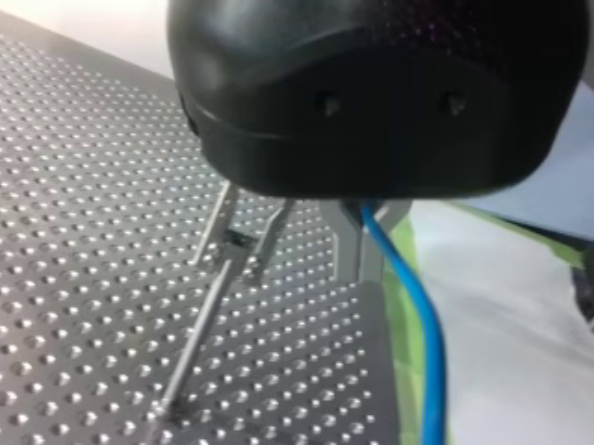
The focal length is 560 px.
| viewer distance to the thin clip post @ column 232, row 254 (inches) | 10 |
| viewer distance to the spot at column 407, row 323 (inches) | 19 |
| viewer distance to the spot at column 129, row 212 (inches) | 18 |
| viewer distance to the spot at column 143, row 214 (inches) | 18 |
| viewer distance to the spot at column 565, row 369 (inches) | 22 |
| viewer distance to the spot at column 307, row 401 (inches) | 14 |
